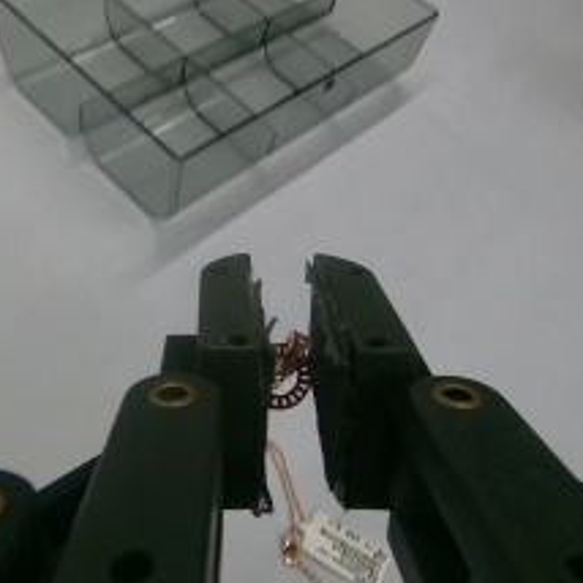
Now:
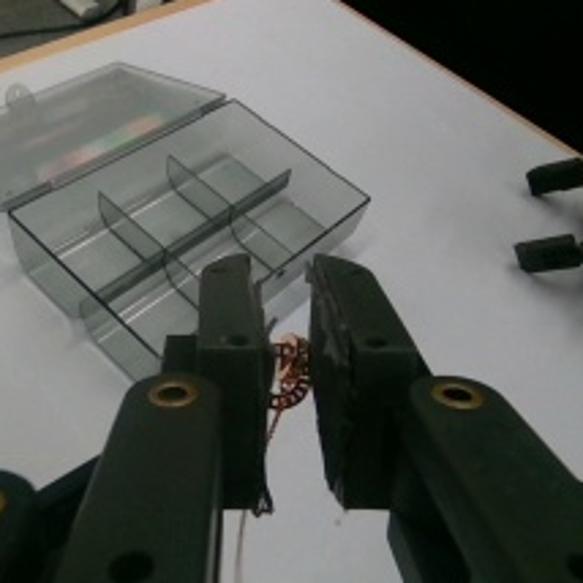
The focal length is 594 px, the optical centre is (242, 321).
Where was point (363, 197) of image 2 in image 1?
[428, 11]
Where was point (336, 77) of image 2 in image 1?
out of view
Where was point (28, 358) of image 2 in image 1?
[15, 176]
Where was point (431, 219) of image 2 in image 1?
[502, 65]
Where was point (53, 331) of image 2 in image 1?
[46, 149]
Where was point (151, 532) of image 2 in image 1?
on the gripper
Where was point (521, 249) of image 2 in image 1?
out of view
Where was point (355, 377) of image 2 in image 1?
on the gripper
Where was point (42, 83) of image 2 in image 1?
out of view
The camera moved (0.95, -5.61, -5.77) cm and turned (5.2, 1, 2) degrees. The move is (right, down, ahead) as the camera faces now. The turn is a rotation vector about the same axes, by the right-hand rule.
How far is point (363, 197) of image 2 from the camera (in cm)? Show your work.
Match in image 1: (428, 11)
Lens distortion: small
Without the rotation = (428, 11) rotated by (-5.2, -1, -2) degrees = (400, 72)
Shift in y = 72 − 197 = -125 px
Pixels from centre = 72 − 321 = -249 px
Depth = (focal length × move down − pixels from centre × move ahead) / shift = (594 × (-5.61) − (-249) × (-5.77)) / (-125) = (-3332.34 − 1436.73) / (-125) = -4769.07 / (-125) = 38.2 cm
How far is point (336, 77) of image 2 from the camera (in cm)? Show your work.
Match in image 1: out of view, so can't triangulate
Depth ≈ 54.0 cm
